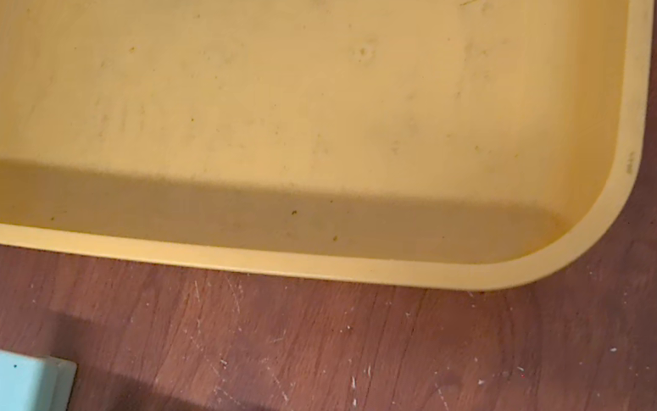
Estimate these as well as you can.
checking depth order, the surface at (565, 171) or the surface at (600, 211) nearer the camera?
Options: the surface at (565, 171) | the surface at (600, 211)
the surface at (600, 211)
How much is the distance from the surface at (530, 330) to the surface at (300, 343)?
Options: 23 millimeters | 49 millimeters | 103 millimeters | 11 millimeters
103 millimeters
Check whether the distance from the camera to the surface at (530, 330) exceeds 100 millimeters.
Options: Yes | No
Yes
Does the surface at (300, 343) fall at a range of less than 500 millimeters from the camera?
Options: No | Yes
Yes
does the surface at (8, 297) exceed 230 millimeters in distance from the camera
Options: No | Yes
Yes
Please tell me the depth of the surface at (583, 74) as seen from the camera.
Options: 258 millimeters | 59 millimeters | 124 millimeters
258 millimeters
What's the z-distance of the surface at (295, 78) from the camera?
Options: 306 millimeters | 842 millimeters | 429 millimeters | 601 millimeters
306 millimeters
